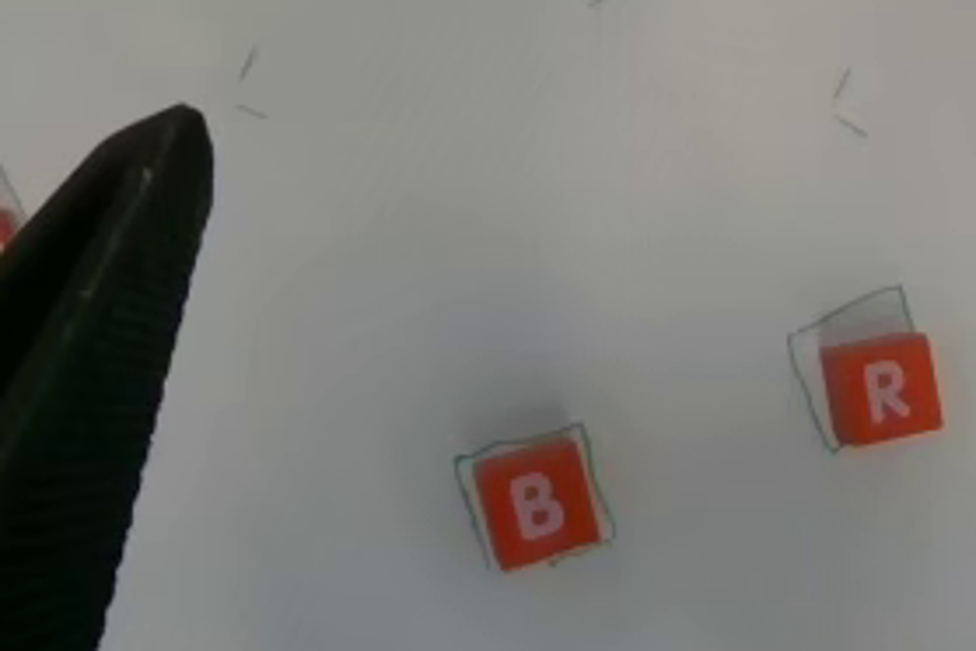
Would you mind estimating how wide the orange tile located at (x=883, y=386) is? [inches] 1.3 in
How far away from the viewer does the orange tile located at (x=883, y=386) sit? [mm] 340 mm
